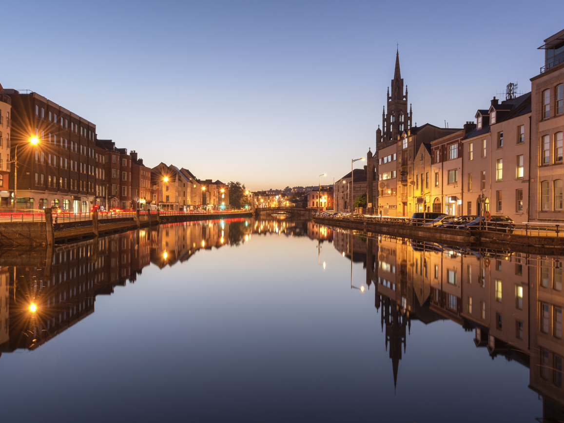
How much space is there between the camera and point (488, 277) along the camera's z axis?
16476mm

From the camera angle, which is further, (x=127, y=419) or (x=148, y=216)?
(x=148, y=216)

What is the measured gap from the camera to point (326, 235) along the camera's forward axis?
53.0 m

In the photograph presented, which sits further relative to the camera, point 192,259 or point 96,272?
point 192,259

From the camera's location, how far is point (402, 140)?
2780 inches

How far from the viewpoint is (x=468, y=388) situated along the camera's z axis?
636 cm

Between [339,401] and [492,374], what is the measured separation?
302cm

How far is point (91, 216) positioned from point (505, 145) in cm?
4963

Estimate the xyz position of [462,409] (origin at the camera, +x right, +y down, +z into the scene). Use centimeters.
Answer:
(260, 285, 567)

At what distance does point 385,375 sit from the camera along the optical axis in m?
6.92

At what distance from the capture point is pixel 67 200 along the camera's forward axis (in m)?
66.7

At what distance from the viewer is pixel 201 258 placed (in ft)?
86.0

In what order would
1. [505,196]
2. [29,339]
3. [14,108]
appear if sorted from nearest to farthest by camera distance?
[29,339] → [505,196] → [14,108]

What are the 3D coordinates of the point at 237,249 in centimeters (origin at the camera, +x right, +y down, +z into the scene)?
(-375, 320, 3272)

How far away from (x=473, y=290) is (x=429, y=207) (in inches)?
1929

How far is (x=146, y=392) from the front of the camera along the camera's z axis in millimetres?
6185

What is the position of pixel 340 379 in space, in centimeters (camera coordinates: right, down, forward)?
(98, 286, 666)

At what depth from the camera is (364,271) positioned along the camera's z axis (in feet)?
65.1

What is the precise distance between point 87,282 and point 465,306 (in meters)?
14.0

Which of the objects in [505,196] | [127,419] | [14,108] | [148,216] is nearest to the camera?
[127,419]

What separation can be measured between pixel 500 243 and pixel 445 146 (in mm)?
29079

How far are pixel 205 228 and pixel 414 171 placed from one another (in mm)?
36366

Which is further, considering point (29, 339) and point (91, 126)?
point (91, 126)
